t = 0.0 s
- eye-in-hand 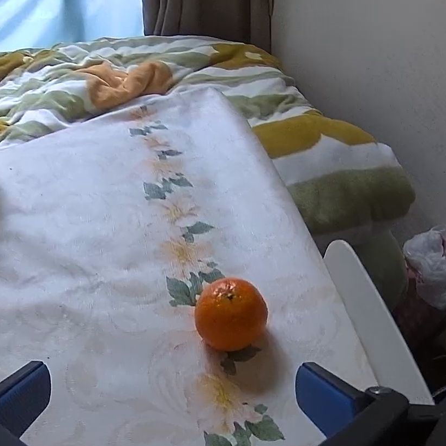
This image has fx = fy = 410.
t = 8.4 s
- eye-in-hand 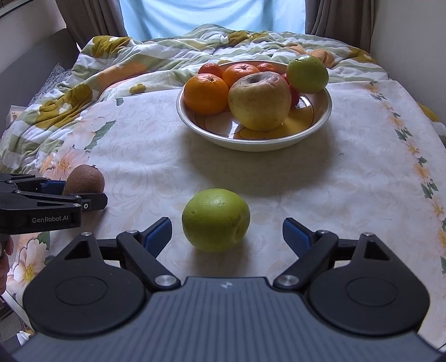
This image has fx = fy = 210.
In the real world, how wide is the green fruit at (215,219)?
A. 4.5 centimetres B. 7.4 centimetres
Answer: A
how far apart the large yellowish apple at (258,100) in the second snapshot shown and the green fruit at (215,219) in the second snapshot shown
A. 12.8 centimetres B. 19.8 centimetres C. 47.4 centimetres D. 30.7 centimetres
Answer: A
